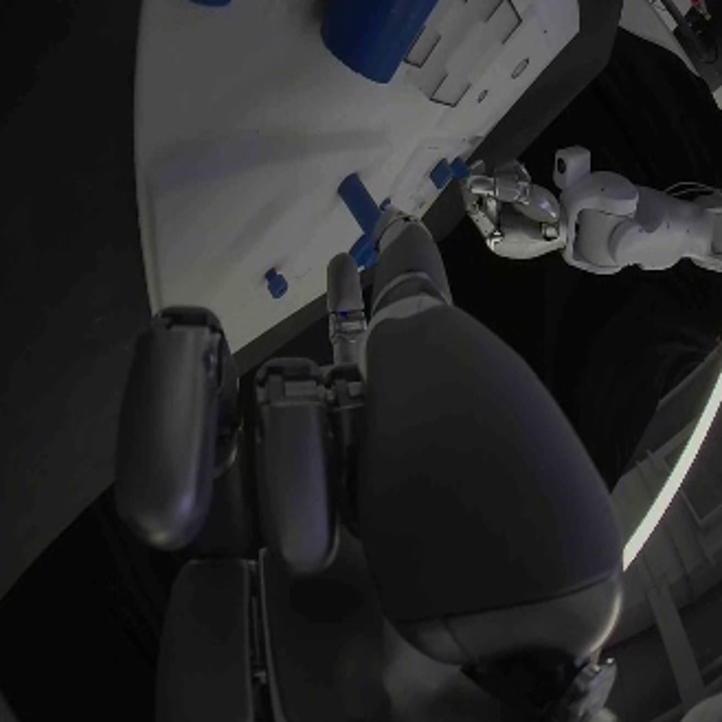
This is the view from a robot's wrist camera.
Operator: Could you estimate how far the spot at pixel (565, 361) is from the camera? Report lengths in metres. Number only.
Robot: 0.915
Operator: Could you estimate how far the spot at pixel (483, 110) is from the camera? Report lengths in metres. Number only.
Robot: 0.234
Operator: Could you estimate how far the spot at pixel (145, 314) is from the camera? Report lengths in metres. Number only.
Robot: 0.157
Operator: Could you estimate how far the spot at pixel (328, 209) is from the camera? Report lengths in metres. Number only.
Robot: 0.192
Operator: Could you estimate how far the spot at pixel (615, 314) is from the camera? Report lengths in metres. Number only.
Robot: 0.871
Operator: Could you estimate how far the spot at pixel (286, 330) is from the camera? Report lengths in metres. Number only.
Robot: 0.408
